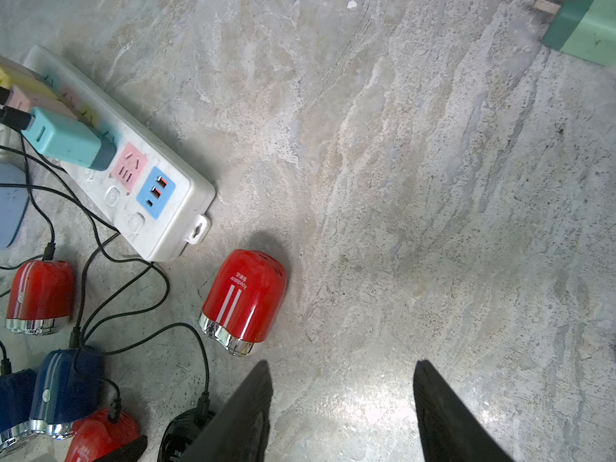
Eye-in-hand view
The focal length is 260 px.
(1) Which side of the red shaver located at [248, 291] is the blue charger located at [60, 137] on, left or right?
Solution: Left
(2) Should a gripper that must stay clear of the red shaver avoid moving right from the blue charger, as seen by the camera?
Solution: Yes
